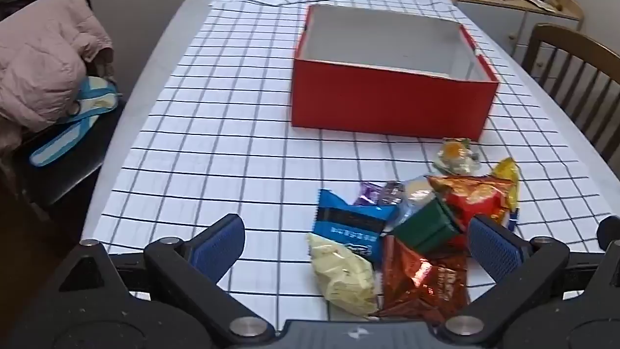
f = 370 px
To centre the dark foil-wrapped snack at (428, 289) by trimming the frame, which side should I trim, left or right? left
To retreat from the dark foil-wrapped snack, should a gripper at the image's centre head left or right in the picture? left
